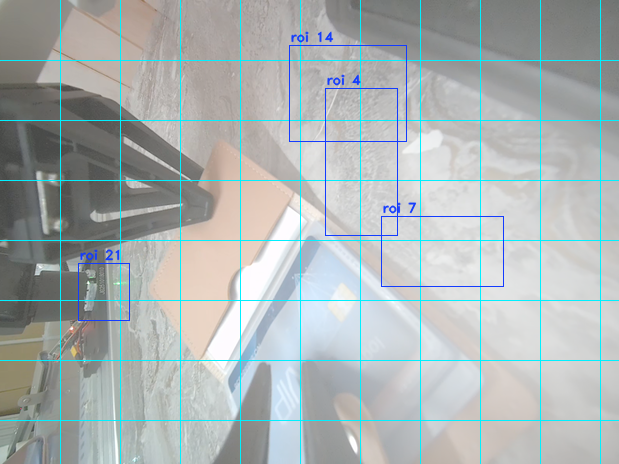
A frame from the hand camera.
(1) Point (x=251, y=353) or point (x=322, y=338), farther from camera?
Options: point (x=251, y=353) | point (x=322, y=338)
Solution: point (x=251, y=353)
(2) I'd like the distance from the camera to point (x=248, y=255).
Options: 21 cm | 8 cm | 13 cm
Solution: 13 cm
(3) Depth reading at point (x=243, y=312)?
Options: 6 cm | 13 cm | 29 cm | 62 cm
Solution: 13 cm
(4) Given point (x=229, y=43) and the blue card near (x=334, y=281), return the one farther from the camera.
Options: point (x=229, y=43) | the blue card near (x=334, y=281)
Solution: point (x=229, y=43)
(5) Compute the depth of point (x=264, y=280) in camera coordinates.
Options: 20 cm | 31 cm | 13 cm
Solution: 13 cm
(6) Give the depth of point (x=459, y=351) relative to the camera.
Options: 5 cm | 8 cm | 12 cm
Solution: 8 cm
